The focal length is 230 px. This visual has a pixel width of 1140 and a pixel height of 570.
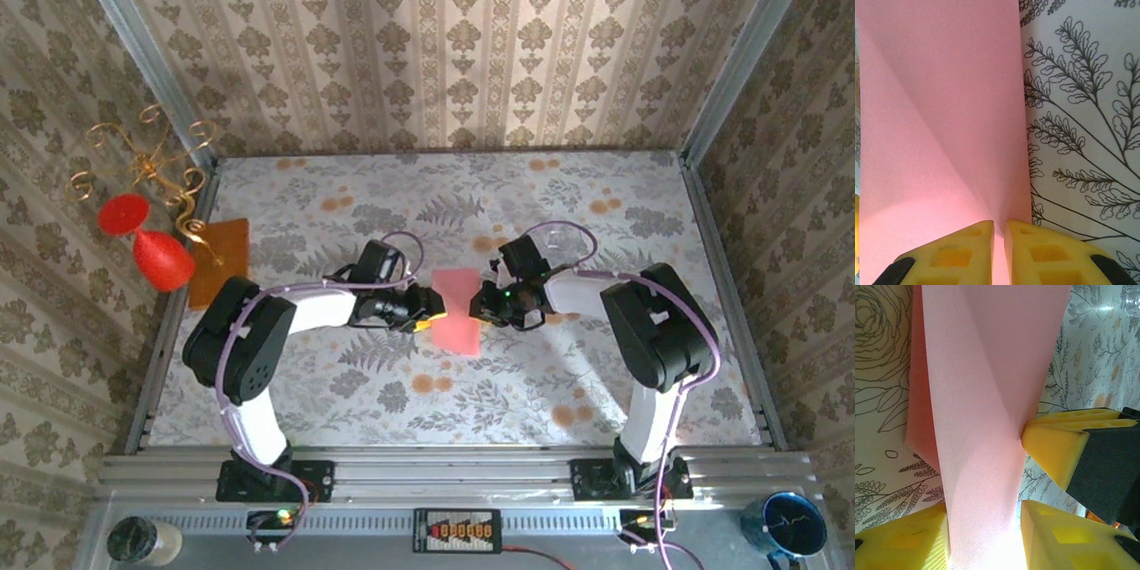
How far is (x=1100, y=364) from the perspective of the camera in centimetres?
23.9

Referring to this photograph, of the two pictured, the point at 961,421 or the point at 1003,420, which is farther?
the point at 1003,420

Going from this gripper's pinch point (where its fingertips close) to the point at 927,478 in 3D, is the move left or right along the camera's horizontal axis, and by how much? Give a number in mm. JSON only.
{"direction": "left", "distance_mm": 27}

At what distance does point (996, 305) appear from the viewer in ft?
0.33

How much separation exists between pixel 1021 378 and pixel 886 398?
0.08 meters

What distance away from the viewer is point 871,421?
74mm

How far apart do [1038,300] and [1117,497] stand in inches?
4.48

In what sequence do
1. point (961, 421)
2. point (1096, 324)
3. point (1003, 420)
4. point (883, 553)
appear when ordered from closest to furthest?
point (883, 553), point (961, 421), point (1003, 420), point (1096, 324)

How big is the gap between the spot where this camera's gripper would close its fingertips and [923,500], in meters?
0.03

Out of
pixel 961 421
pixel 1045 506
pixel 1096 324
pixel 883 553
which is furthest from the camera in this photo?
pixel 1096 324

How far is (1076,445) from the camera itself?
122mm

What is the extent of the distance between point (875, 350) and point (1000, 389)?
6.6 centimetres

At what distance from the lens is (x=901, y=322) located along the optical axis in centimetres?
7.2

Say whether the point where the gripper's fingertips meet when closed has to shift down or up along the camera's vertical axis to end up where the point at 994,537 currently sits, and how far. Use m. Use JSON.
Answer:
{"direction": "down", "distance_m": 0.044}

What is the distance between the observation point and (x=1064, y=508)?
0.990ft

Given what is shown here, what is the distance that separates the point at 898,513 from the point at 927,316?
0.255 feet

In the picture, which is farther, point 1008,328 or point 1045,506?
point 1008,328

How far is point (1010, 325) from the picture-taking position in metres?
0.11

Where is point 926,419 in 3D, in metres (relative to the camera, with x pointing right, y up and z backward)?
(-0.028, 0.003, -0.091)

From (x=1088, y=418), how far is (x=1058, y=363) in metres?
0.04

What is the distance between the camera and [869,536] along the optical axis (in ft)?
0.21

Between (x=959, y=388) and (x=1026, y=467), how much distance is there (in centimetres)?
9.8

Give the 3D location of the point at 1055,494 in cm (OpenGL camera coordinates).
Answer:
(6.2, -7.3, -25.4)

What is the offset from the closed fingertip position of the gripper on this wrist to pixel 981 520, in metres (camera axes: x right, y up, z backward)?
(-0.006, -0.024, -0.050)

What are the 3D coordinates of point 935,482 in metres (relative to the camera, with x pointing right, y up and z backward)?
(-0.029, -0.025, -0.106)

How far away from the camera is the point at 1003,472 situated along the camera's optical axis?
0.485ft

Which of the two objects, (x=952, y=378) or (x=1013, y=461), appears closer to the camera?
(x=952, y=378)
